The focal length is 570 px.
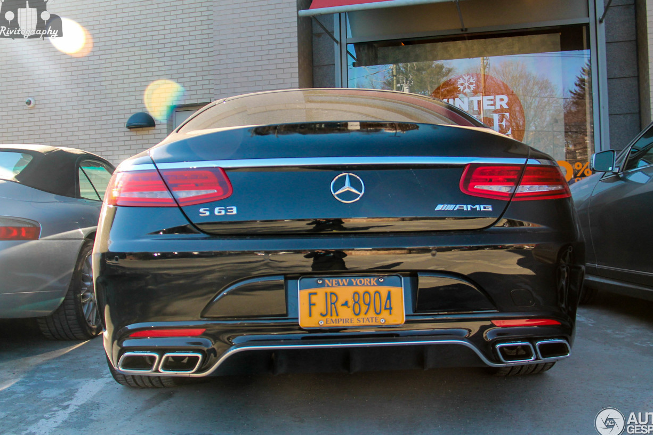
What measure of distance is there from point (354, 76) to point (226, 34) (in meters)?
2.02

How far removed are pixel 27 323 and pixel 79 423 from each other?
7.86ft

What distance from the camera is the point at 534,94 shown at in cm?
804

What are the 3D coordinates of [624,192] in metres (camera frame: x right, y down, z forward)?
(1.98, -0.17, 3.74)

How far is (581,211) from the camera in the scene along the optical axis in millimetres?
4352

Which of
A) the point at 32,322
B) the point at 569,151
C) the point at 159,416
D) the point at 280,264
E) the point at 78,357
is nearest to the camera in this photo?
the point at 280,264

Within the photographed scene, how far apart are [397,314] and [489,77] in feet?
23.3

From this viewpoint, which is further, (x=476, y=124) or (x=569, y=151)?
(x=569, y=151)

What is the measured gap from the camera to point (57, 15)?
9946 mm

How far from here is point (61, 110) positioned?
983cm

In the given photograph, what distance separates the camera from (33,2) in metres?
10.1

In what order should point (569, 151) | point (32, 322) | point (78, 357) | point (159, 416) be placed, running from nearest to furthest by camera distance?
point (159, 416) < point (78, 357) < point (32, 322) < point (569, 151)

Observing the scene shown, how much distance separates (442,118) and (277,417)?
1420 mm

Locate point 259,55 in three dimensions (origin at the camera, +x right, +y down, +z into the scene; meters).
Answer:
(-0.99, -2.38, 8.32)

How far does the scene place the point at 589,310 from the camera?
433 cm

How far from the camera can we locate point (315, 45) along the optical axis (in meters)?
8.88

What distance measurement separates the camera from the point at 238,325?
6.12 ft

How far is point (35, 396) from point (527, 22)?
7657 mm

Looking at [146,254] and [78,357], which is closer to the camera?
[146,254]

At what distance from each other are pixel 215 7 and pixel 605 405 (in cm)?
792

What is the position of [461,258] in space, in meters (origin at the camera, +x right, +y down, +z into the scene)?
(0.45, 0.14, 1.88)

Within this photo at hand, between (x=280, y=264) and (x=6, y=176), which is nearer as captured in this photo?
(x=280, y=264)

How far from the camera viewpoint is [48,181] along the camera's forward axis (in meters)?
3.59
